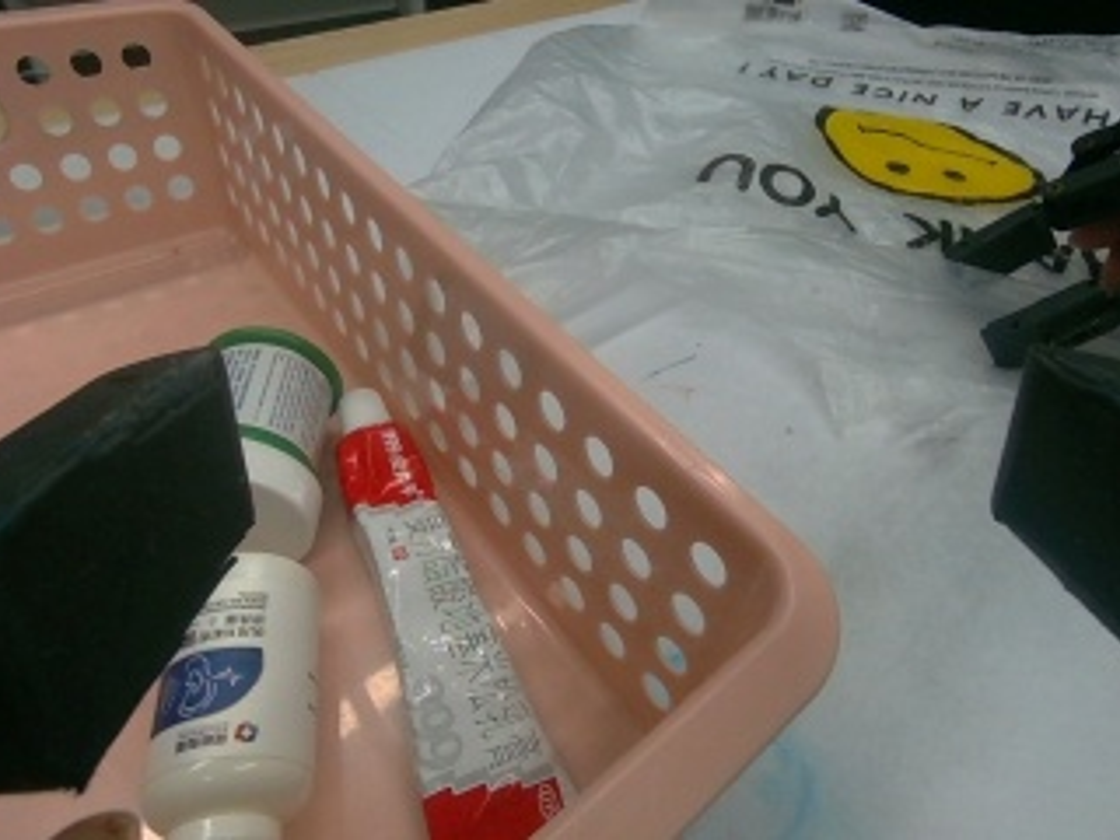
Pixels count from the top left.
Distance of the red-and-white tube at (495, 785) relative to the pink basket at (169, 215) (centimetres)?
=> 24.3 centimetres
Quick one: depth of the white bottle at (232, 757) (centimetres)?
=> 14.0 centimetres
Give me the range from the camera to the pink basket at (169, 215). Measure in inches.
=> 11.3 inches
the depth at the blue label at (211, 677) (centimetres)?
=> 14.9 centimetres
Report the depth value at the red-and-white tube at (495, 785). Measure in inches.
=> 6.2 inches
